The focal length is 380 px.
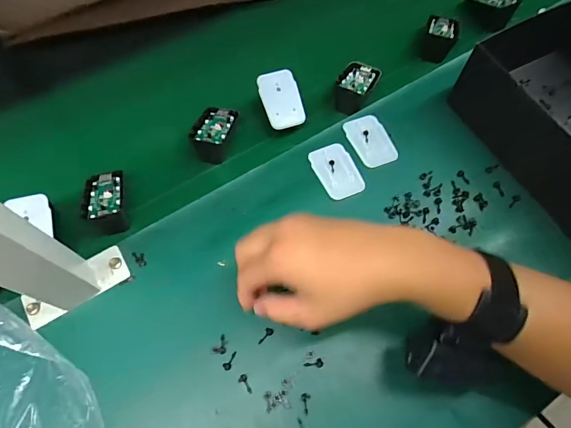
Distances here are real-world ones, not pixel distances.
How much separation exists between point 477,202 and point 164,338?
1.172ft

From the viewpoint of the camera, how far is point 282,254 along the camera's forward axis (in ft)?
0.921

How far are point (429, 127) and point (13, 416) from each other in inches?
21.00

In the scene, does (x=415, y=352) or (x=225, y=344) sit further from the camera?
(x=225, y=344)

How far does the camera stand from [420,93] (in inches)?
20.32

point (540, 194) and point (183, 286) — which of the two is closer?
point (183, 286)

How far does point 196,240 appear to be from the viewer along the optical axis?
403 millimetres

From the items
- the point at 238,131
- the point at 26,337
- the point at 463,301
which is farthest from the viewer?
the point at 238,131

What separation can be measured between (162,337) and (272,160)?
221 mm

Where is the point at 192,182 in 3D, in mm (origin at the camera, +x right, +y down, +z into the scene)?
(-108, -37, 449)

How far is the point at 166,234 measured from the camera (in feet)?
1.342

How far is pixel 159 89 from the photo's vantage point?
52.9cm

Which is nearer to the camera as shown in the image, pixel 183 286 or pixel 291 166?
pixel 183 286

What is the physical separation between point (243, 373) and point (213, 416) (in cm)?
4.2

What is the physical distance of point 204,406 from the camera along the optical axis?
13.25 inches

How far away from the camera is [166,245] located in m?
0.402

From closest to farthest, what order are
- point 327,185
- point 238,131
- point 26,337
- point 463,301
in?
point 463,301 → point 26,337 → point 327,185 → point 238,131

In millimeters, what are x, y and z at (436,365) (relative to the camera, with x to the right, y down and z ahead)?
(113, 114, 288)

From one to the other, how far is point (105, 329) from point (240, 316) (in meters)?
0.125

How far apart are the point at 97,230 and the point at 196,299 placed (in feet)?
0.444

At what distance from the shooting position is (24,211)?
38.6 centimetres

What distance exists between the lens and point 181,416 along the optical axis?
333 mm

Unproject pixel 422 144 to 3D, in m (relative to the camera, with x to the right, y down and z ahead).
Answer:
(0.176, -0.089, 0.497)
